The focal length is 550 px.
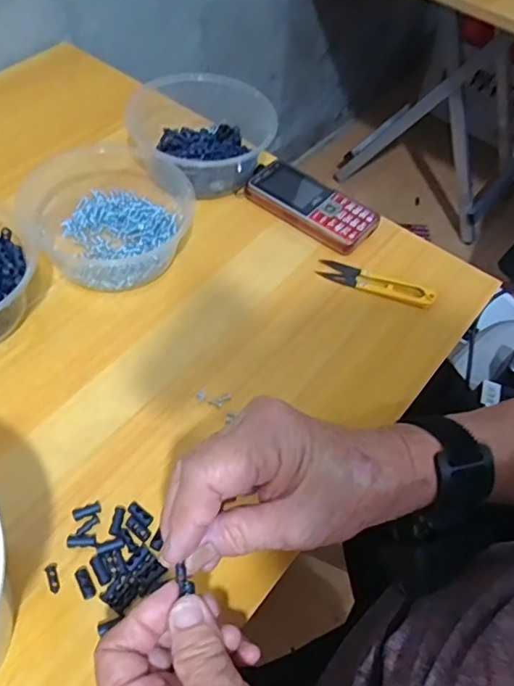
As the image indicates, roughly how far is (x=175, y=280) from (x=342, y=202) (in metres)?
0.185

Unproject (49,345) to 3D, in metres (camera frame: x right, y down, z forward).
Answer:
(-0.170, 0.005, 0.436)

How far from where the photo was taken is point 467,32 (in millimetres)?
1336

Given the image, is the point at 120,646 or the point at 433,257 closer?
the point at 120,646

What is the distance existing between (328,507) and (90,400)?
22.7cm

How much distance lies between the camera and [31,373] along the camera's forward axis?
418 mm

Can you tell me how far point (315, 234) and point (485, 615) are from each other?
1.173 ft

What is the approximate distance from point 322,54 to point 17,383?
1213 mm

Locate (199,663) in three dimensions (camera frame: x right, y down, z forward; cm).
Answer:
(-2.7, 15.1, 23.7)

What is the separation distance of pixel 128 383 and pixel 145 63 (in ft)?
1.954

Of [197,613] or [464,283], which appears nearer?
[197,613]

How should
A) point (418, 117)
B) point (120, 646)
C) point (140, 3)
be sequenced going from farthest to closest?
point (418, 117)
point (140, 3)
point (120, 646)

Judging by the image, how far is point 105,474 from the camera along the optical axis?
14.70 inches

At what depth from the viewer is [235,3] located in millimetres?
982

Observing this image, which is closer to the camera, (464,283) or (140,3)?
(464,283)

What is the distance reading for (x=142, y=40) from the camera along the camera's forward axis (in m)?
0.814

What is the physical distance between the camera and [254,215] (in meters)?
0.564

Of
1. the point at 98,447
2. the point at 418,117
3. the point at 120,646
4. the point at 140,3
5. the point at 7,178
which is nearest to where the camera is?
the point at 120,646

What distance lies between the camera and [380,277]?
1.715ft

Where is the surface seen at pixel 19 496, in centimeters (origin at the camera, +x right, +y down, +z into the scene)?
(-16.6, 10.8, 35.8)

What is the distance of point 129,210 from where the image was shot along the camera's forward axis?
52.5 cm

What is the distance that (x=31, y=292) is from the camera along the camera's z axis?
0.474 m

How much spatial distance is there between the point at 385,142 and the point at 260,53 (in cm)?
42.9
